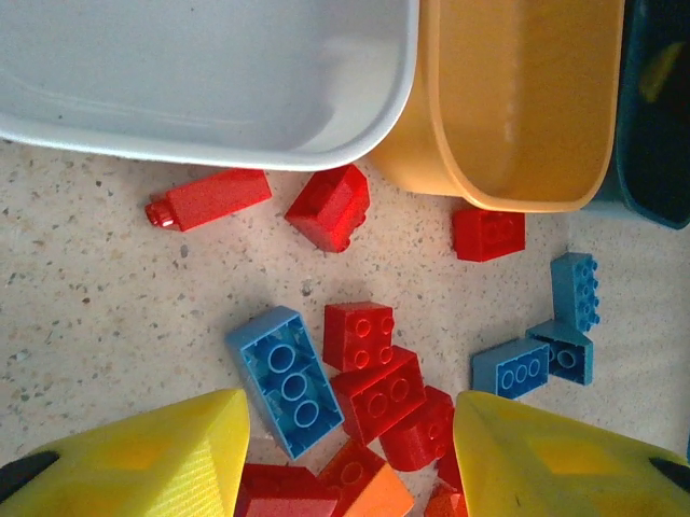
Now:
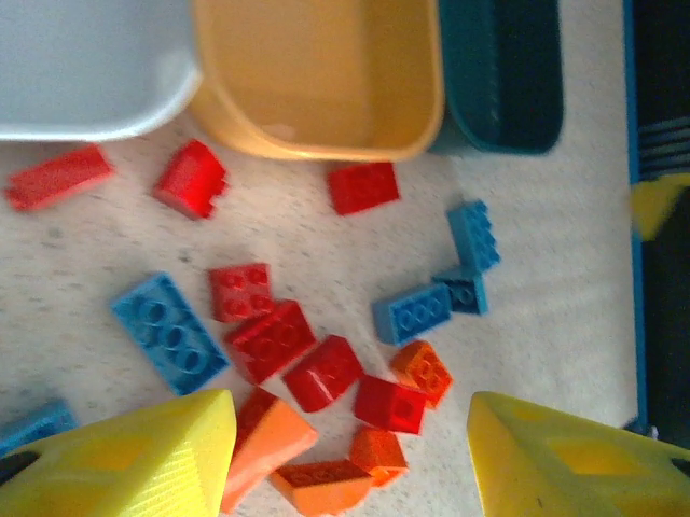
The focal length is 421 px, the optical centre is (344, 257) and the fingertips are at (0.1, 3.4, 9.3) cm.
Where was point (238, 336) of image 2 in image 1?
[353, 387]
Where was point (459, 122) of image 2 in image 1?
[621, 177]
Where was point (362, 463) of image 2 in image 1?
out of view
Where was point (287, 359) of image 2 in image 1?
[396, 416]
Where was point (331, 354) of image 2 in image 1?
[435, 413]
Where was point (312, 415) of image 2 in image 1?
[407, 476]
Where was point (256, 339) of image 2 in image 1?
[370, 393]
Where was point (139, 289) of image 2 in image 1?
[265, 326]
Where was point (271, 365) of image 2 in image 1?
[380, 422]
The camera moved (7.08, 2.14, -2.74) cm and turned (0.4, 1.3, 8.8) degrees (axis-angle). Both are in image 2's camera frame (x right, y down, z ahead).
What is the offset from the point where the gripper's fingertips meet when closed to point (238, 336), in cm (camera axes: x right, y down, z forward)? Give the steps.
Same point in image 1: (353, 387)
Lens distortion: small
Without the rotation = (353, 387) rotated by (-0.4, -1.3, -8.8) degrees = (364, 388)
Shift in x = 364 - 238 = 126 px
Pixels from centre = 364 - 344 = 20 px
Depth = (focal length * move right - pixels from centre * move ahead) / shift = (421 * 7.08 - 20 * (-2.74)) / 126 = (2980.68 - (-54.8)) / 126 = 3035.48 / 126 = 24.1 cm
Right of the camera = (x - centre x) * depth / focal length = (238 - 344) * 24.1 / 421 = -6.1 cm
Down from the camera = (y - centre y) * depth / focal length = (336 - 257) * 24.1 / 421 = 4.5 cm
From the fingertips = (right, down, depth) - fingertips = (-6.1, 4.5, 24.1) - (0.1, 3.4, 9.3) = (-6.2, 1.1, 14.8) cm
Between the fingers? no
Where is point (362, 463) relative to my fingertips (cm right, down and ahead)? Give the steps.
Same point in image 1: out of view, so can't triangulate
Estimated depth ~ 29.5 cm
Right of the camera = (x - centre x) * depth / focal length = (362 - 344) * 29.5 / 421 = 1.3 cm
Down from the camera = (y - centre y) * depth / focal length = (463 - 257) * 29.5 / 421 = 14.4 cm
From the fingertips = (right, down, depth) - fingertips = (1.3, 14.4, 29.5) - (0.1, 3.4, 9.3) = (1.2, 11.0, 20.2) cm
Between the fingers? no
